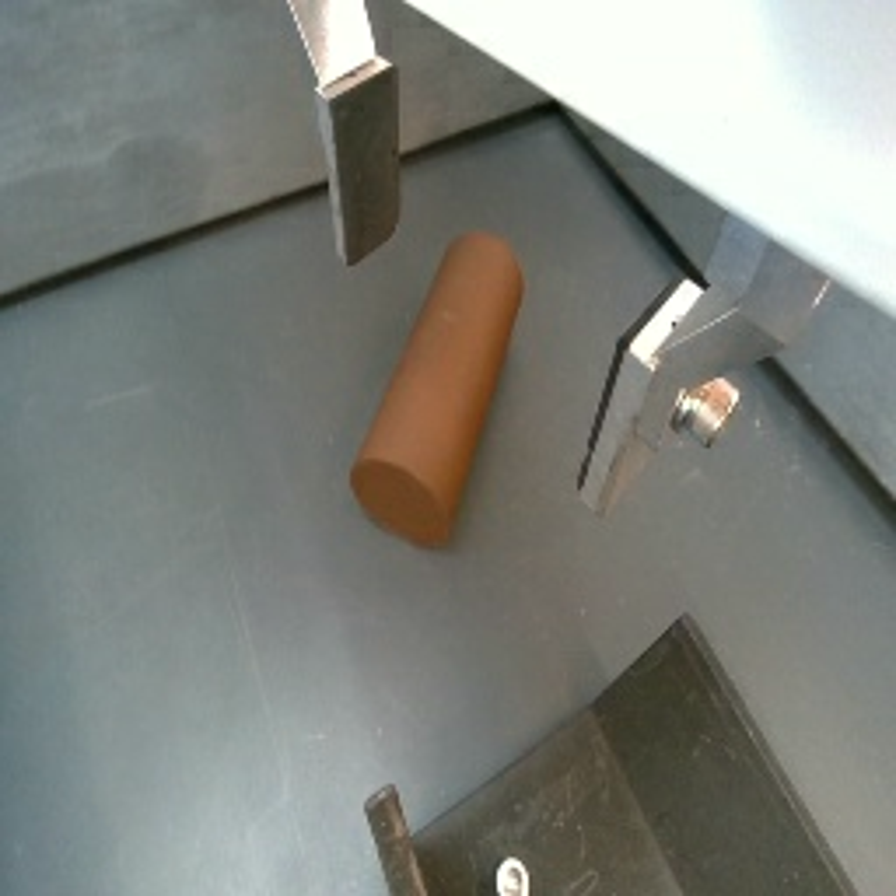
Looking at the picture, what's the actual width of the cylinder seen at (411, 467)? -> The cylinder seen at (411, 467): about 37 mm.
